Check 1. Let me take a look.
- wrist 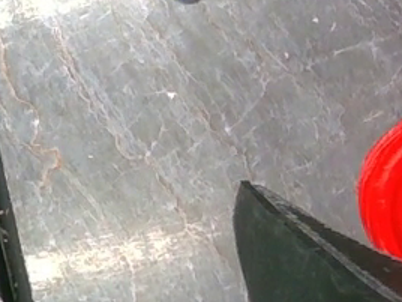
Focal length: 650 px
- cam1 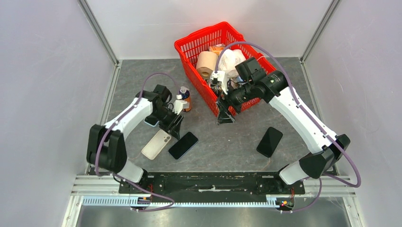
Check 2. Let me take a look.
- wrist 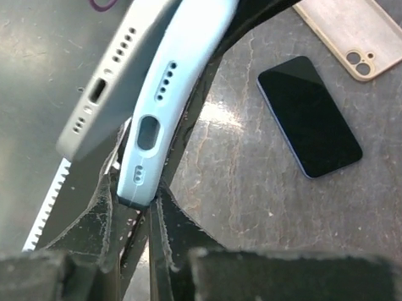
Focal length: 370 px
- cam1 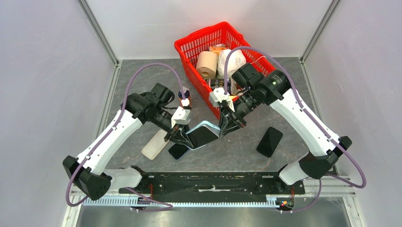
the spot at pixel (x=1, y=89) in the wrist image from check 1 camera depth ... 429 millimetres
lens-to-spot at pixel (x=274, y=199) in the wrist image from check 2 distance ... 456 millimetres
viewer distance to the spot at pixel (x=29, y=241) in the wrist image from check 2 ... 459 millimetres
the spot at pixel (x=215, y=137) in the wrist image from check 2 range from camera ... 473 millimetres
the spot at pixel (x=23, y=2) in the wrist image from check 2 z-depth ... 524 millimetres
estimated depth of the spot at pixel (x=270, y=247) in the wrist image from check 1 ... 131 millimetres
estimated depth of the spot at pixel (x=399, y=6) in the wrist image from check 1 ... 398 millimetres
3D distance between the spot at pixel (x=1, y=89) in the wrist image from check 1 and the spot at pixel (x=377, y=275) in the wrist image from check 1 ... 372 millimetres
